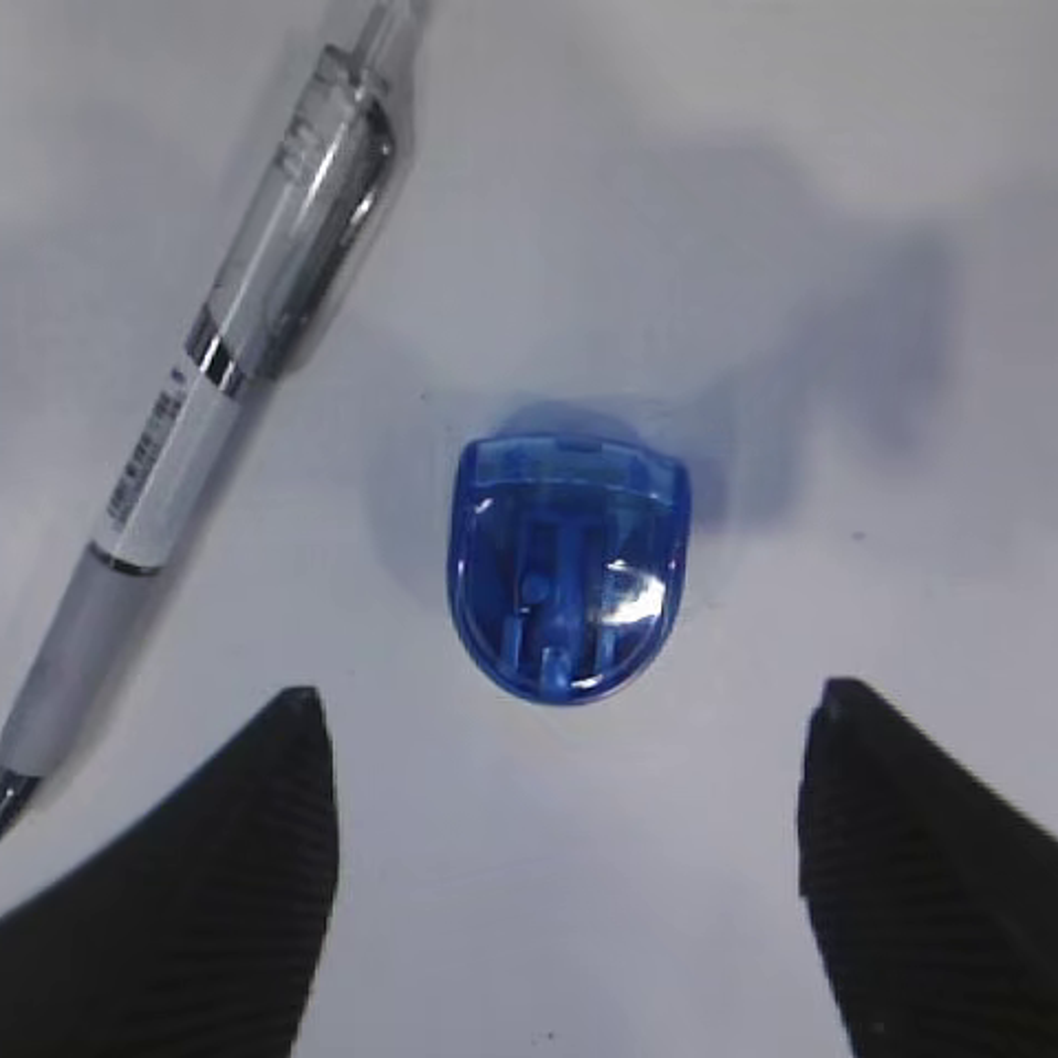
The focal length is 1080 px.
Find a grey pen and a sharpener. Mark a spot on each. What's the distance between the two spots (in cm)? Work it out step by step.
Grey pen: pixel (217, 422), depth: about 16.7 cm
Sharpener: pixel (567, 565), depth: about 16.4 cm
Gap in the image plane: about 5.8 cm
Depth gap = 16.7 - 16.4 = 0.3 cm
Distance = sqrt(gap in the image plane^2 + depth gap^2) = sqrt(5.8^2 + 0.3^2) = 5.8 cm
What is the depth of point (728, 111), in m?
0.17
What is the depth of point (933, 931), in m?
0.09
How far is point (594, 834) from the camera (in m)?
0.19
